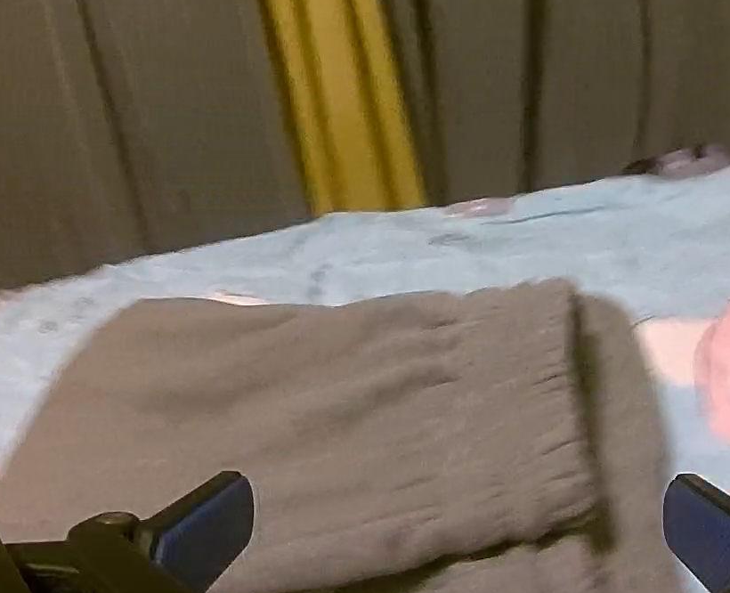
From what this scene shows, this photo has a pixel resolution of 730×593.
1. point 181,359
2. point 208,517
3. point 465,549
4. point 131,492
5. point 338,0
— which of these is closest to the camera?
point 208,517

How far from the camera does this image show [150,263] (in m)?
0.69

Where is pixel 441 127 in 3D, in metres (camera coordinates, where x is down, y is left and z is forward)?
(-0.333, -0.145, 1.287)

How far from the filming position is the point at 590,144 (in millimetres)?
1247

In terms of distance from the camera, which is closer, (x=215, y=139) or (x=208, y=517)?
(x=208, y=517)

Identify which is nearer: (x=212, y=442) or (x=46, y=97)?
(x=212, y=442)

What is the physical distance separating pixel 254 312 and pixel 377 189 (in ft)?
3.10

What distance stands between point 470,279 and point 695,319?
6.88 inches

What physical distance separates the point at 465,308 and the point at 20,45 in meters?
1.41

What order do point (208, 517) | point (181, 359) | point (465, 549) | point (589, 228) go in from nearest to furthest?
point (208, 517) → point (465, 549) → point (181, 359) → point (589, 228)

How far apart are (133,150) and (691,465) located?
1.34 meters

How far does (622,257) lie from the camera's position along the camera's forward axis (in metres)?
0.47

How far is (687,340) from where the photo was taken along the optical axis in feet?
1.18

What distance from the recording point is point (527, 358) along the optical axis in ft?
0.87

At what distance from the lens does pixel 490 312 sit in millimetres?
296

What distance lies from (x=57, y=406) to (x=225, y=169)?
1.05m

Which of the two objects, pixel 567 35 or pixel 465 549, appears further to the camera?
pixel 567 35

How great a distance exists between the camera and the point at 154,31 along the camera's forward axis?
125.2 cm

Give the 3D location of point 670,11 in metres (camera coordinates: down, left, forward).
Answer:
(-0.556, -0.564, 1.098)

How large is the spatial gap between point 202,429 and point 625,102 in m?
1.14

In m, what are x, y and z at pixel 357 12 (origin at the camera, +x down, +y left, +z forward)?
(-0.521, 0.026, 1.156)

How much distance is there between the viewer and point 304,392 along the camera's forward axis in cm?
31.5

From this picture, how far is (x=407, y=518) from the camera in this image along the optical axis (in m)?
0.21
